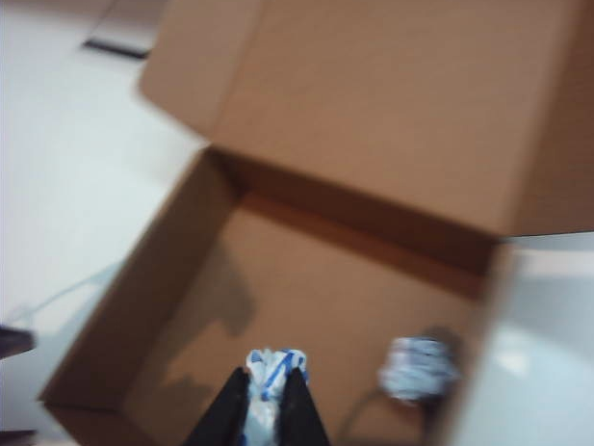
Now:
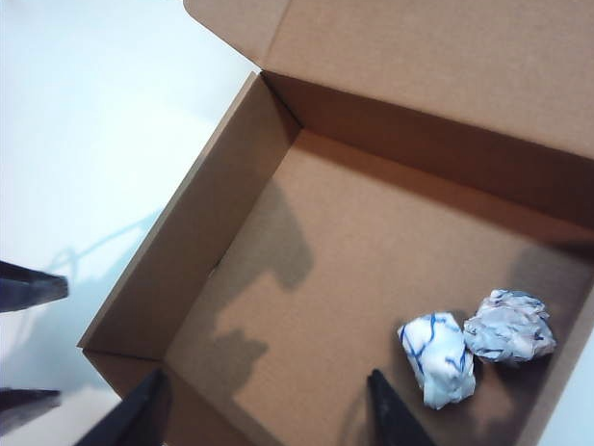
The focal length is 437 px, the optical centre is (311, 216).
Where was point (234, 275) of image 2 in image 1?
[185, 326]
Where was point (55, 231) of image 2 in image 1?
[10, 287]
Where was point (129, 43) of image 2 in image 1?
[86, 105]
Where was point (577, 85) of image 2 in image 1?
[455, 169]
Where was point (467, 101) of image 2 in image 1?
[375, 179]
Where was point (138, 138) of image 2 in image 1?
[93, 195]
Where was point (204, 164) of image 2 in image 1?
[156, 227]
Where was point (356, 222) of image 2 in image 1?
[295, 274]
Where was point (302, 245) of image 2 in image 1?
[248, 296]
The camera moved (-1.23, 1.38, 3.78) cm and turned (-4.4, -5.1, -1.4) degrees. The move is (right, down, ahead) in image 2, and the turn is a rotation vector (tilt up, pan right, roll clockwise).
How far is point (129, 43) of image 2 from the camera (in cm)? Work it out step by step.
Match in image 1: (86, 105)
Lens distortion: small
Without the rotation = (86, 105) rotated by (4.4, 5.1, 1.4) degrees = (132, 69)
Shift in y = 69 − 43 = 26 px
Pixels from centre = 69 − 216 = -147 px
Depth = (focal length × move down − pixels from centre × move ahead) / shift = (437 × 1.38 − (-147) × 3.78) / 26 = (603.06 − (-555.66)) / 26 = 1158.72 / 26 = 44.6 cm
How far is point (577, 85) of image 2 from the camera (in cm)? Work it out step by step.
Match in image 1: (455, 169)
Lens distortion: small
Without the rotation = (455, 169) rotated by (4.4, 5.1, 1.4) degrees = (503, 137)
Shift in x = 503 − 577 = -74 px
Pixels from centre = 503 − 311 = 192 px
Depth = (focal length × move right − pixels from centre × move ahead) / shift = (437 × (-1.23) − 192 × 3.78) / (-74) = (-537.51 − 725.76) / (-74) = -1263.27 / (-74) = 17.1 cm
